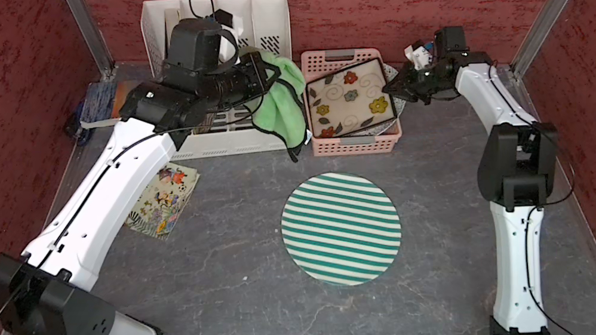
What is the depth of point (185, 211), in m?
0.951
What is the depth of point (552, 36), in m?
1.132
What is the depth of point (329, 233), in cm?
91.8
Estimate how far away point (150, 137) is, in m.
0.490
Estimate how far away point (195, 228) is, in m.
0.927
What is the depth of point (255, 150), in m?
1.044
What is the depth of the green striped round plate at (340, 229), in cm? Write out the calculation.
Opposite edges: (279, 229), (402, 229)
True size ~ 26.3 cm
Size in pixels = 402 - 279 = 123 px
Focal length ~ 430 px
Depth = focal length * true size / size in pixels = 430 * 26.3 / 123 = 91.9 cm
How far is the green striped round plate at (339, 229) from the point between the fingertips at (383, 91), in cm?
34.6
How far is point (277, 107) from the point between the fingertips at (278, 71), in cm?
6.5
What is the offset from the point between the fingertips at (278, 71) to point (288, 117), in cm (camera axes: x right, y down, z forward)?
1.7, 8.0, 2.5
